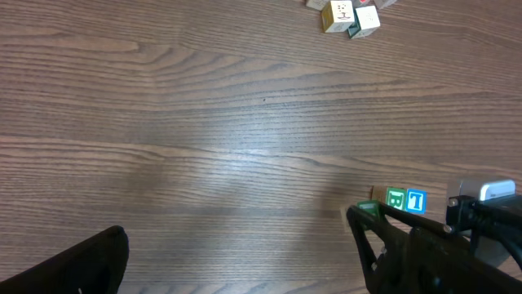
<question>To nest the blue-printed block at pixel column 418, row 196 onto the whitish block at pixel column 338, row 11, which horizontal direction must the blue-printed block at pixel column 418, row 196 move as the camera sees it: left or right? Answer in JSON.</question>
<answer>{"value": "left"}</answer>
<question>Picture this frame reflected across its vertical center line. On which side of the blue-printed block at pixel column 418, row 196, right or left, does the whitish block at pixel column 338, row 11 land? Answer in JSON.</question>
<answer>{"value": "right"}</answer>
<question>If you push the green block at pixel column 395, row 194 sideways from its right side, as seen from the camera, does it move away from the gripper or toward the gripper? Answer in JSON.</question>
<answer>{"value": "toward the gripper"}</answer>
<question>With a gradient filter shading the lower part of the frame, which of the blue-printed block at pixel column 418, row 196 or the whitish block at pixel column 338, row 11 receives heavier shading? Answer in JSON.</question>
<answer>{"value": "the blue-printed block"}</answer>
